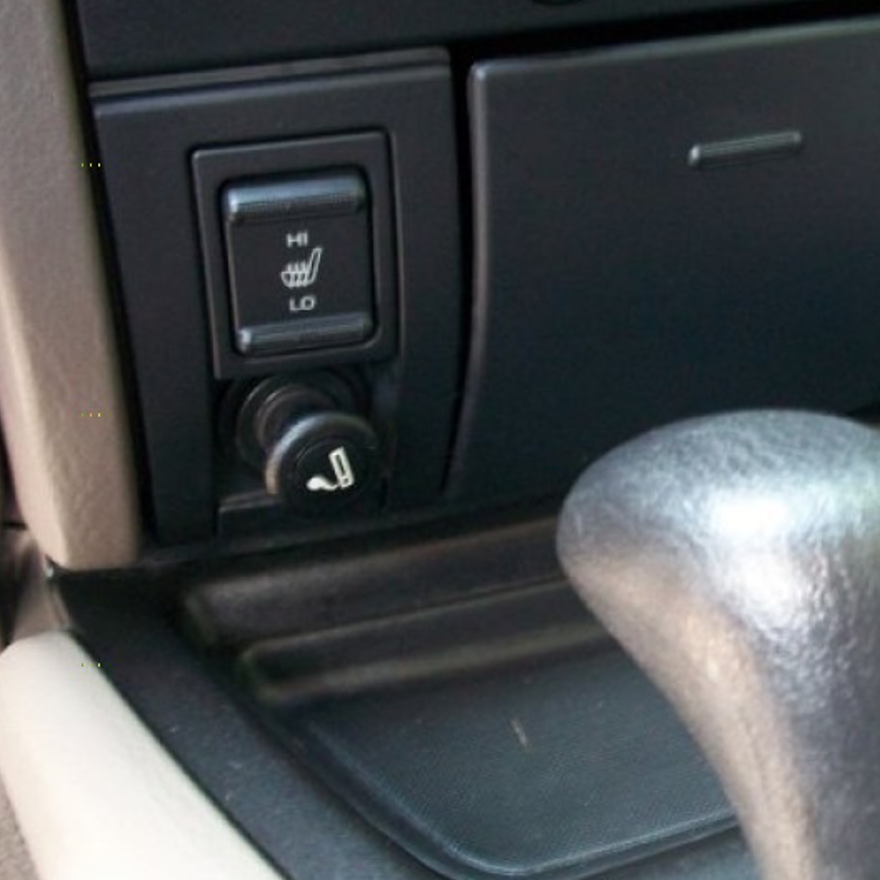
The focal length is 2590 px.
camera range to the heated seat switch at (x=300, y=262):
46.6cm
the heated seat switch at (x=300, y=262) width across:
2.6cm
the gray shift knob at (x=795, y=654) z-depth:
35.4cm
